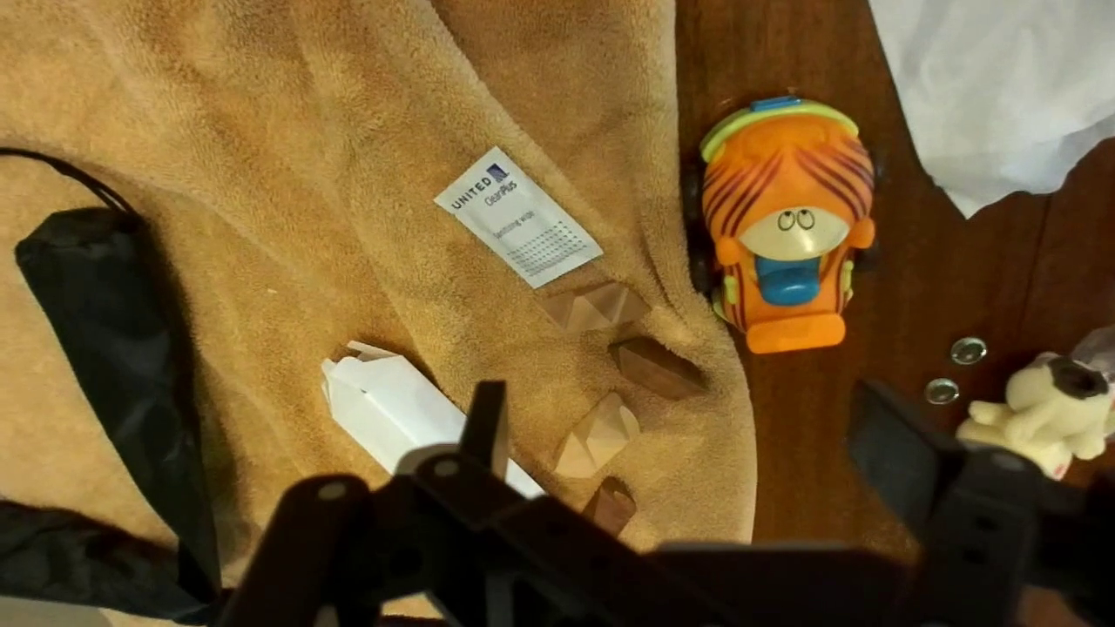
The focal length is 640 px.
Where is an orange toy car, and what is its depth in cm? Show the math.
Pixel: (784, 190)
Opposite edges: (771, 99), (794, 349)
Apparent size = √((794 - 771)² + (349 - 99)²) = 251 px
Physical size ≈ 12.4 cm
Distance from the camera = focal length × physical size / apparent size = 640 × 12.4 / 251 = 31.6 cm
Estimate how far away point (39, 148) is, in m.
0.363
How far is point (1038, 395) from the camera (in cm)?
35.4
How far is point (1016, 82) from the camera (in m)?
0.306
